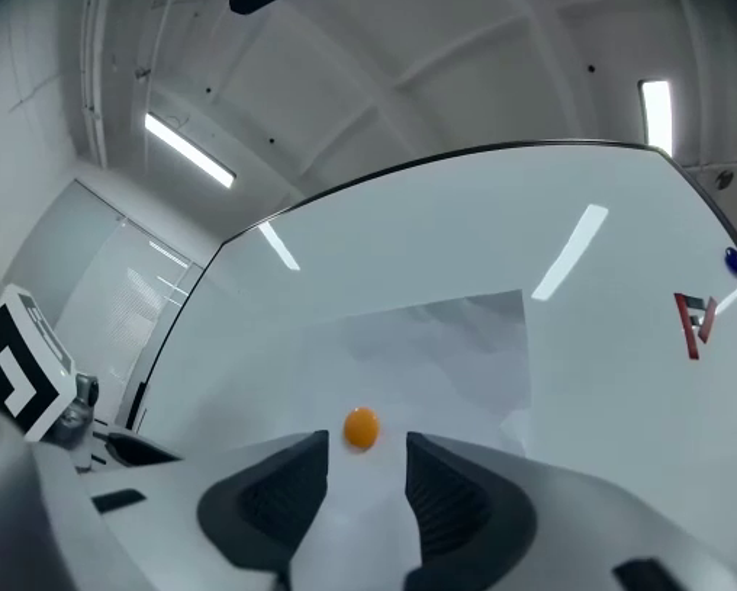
ok so the spot at (390,125) and the spot at (280,395), which one is further away from the camera in this shot
The spot at (390,125)
Would the spot at (299,180) be more than 600 centimeters from the camera in this shot? True or false?
False
How much more depth does the spot at (325,173) have than the spot at (406,347), in centimetres?
About 253.3 centimeters
